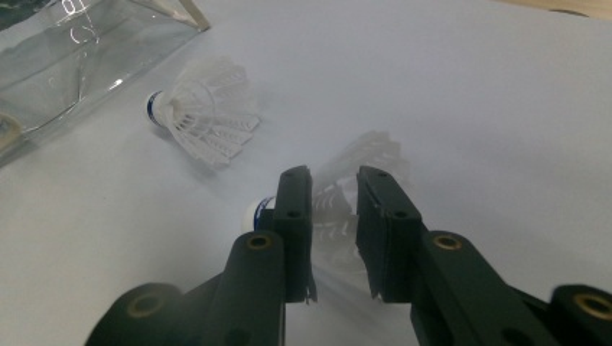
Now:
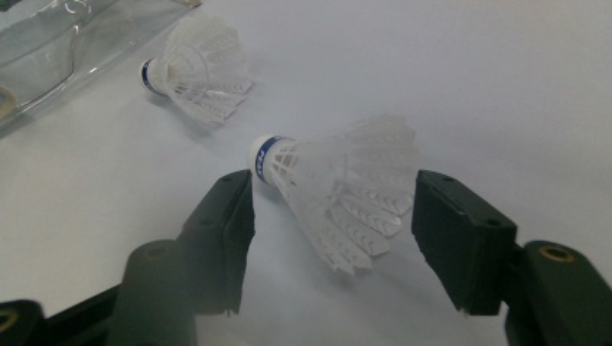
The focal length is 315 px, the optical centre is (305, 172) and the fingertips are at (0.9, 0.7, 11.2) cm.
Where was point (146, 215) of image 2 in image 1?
[148, 261]
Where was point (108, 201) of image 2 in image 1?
[110, 243]
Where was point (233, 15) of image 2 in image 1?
[241, 42]
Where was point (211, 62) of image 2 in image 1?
[218, 97]
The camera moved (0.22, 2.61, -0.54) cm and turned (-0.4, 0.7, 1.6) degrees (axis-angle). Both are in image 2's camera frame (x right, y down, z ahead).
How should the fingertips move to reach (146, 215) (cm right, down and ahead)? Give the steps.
Same point in image 1: (148, 261)
Lens distortion: small
Corrected for the turn = (148, 261) rotated by (0.4, -0.7, -1.6) degrees = (146, 264)
Shift in y = 264 - 215 = 49 px
Pixels from centre = 264 - 172 = 92 px
Depth = (focal length * move down - pixels from centre * move ahead) / shift = (315 * 2.61 - 92 * (-0.54)) / 49 = (822.15 - (-49.68)) / 49 = 871.83 / 49 = 17.8 cm
Right of the camera = (x - centre x) * depth / focal length = (146 - 305) * 17.8 / 315 = -9.0 cm
Down from the camera = (y - centre y) * depth / focal length = (215 - 172) * 17.8 / 315 = 2.4 cm
From the fingertips = (right, down, depth) - fingertips = (-9.0, 2.4, 17.8) - (0.9, 0.7, 11.2) = (-9.9, 1.7, 6.6) cm
Is that point where the fingertips would close? no
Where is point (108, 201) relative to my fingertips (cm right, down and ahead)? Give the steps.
Same point in image 1: (110, 243)
Lens distortion: small
Corrected for the turn = (110, 243) rotated by (0.4, -0.7, -1.6) degrees = (107, 247)
Shift in y = 247 - 201 = 46 px
Pixels from centre = 247 - 172 = 75 px
Depth = (focal length * move down - pixels from centre * move ahead) / shift = (315 * 2.61 - 75 * (-0.54)) / 46 = (822.15 - (-40.5)) / 46 = 862.65 / 46 = 18.8 cm
Right of the camera = (x - centre x) * depth / focal length = (108 - 305) * 18.8 / 315 = -11.8 cm
Down from the camera = (y - centre y) * depth / focal length = (201 - 172) * 18.8 / 315 = 1.7 cm
From the fingertips = (right, down, depth) - fingertips = (-11.8, 1.7, 18.8) - (0.9, 0.7, 11.2) = (-12.7, 1.0, 7.6) cm
Is that point where the fingertips would close? no
